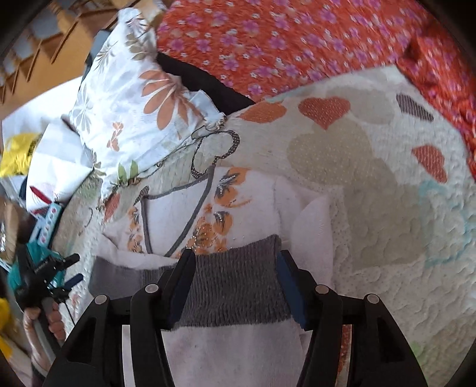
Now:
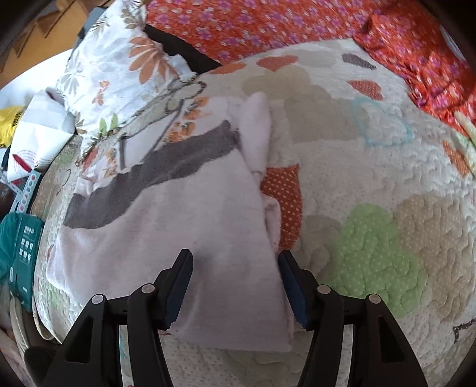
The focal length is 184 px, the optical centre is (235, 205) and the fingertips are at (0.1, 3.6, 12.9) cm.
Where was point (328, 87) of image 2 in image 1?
[393, 163]
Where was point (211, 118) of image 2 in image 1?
[253, 210]
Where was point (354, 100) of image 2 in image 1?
[421, 186]
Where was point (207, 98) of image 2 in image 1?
[244, 171]
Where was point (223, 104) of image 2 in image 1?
[267, 190]
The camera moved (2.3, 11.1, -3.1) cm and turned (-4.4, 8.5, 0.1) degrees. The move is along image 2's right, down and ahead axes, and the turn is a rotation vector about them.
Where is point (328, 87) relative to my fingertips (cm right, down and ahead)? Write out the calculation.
Same point in image 1: (393, 163)
Lens distortion: too large to triangulate
Estimated depth ≈ 20.3 cm
Right of the camera ≈ 13.7 cm
Down from the camera ≈ -17.3 cm
From the fingertips = (right, down, depth) − fingertips = (13.7, -17.3, 20.3) − (0.1, 3.6, 12.9) = (13.6, -20.9, 7.4) cm
Between the fingers? no
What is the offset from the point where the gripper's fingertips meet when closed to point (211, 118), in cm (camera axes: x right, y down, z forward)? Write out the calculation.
Same point in image 1: (253, 210)
Lens distortion: too large to triangulate
Estimated depth ≈ 22.8 cm
Right of the camera ≈ -3.1 cm
Down from the camera ≈ -11.8 cm
From the fingertips = (right, down, depth) − fingertips = (-3.1, -11.8, 22.8) − (0.1, 3.6, 12.9) = (-3.2, -15.4, 9.9) cm
Between the fingers? no
